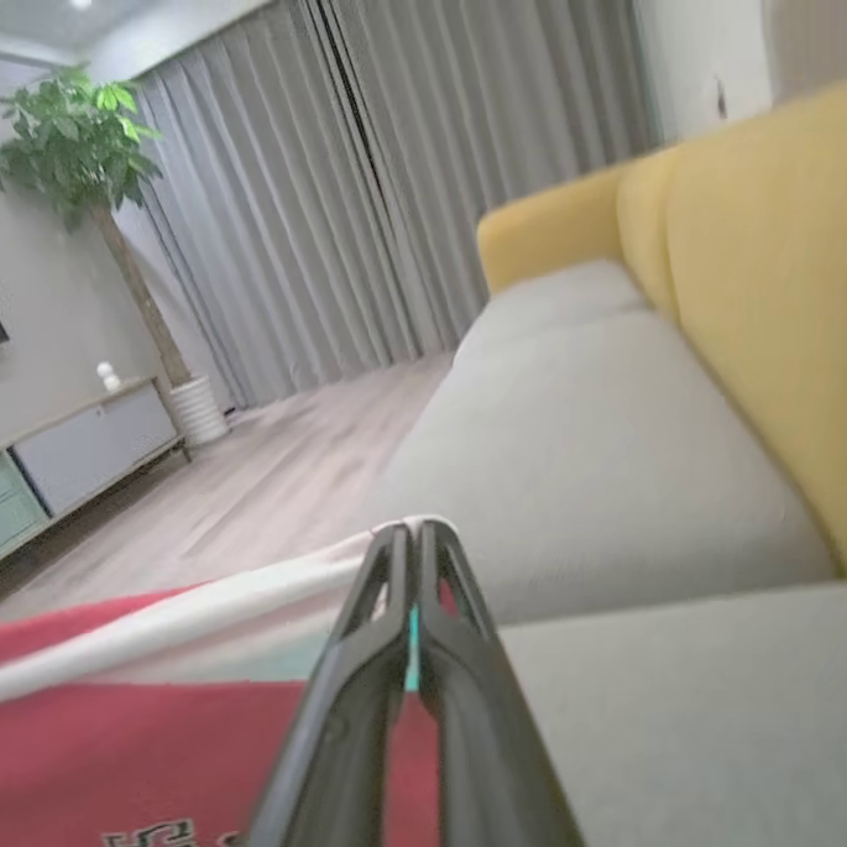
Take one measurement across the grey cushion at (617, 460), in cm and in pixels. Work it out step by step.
Actual size ≈ 53.4 cm
Edge pixels: (366, 497), (755, 441)
Size in pixels = √((755 − 366)² + (497 − 441)²) = 393 px
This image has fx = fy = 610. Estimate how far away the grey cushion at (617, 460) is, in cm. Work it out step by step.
Depth = focal length × actual size / size in pixels = 610 × 53.4 / 393 = 82.9 cm
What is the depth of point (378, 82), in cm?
326.5
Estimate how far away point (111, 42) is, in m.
3.404
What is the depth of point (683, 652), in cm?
41.8
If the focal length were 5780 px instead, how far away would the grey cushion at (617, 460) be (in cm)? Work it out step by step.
Depth = focal length × actual size / size in pixels = 5780 × 53.4 / 393 = 785.4 cm
